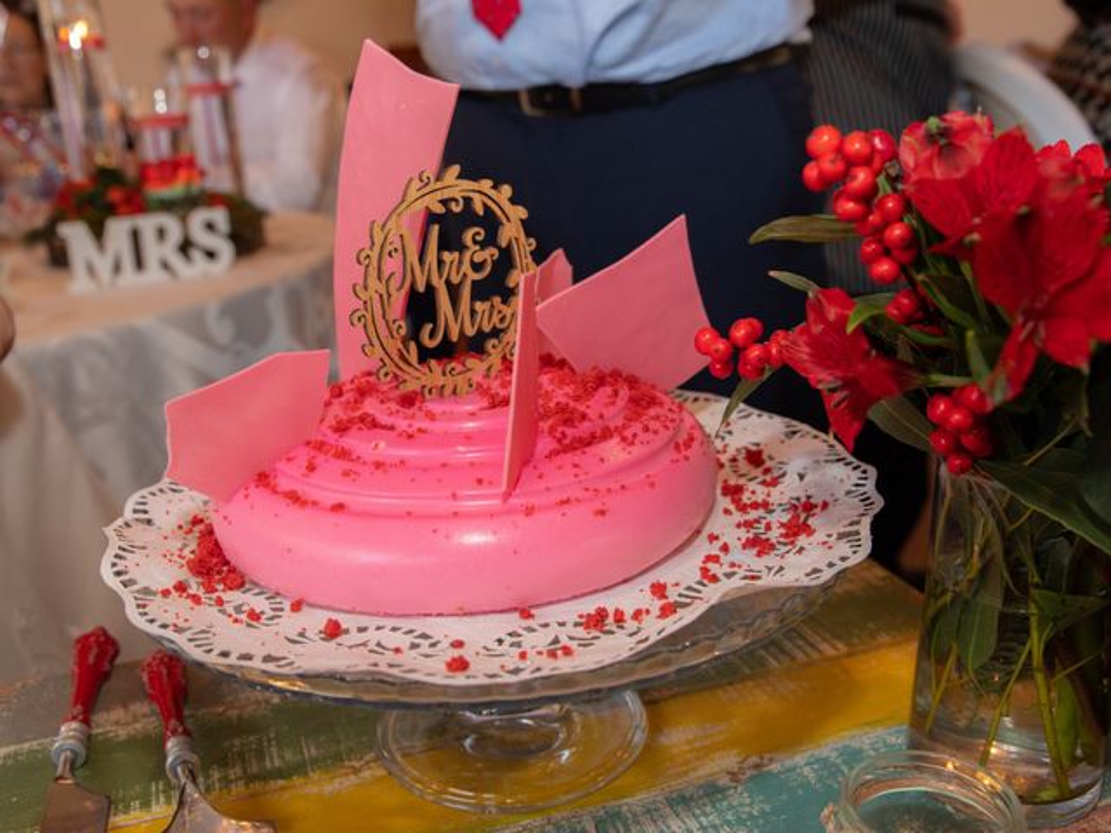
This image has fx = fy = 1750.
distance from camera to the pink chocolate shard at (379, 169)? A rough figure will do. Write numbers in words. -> eighty-one centimetres
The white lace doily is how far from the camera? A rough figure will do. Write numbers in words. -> seventy-eight centimetres
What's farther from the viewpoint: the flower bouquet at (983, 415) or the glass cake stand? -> the glass cake stand
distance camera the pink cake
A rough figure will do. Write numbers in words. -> seventy-five centimetres
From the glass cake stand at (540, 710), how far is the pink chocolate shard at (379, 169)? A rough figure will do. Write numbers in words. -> twenty-six centimetres
